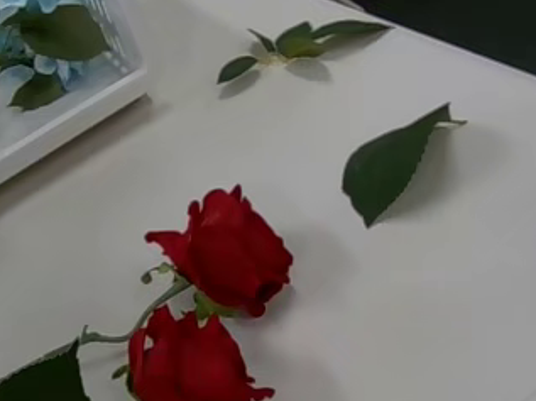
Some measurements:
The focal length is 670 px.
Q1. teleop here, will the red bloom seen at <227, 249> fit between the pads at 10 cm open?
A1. yes

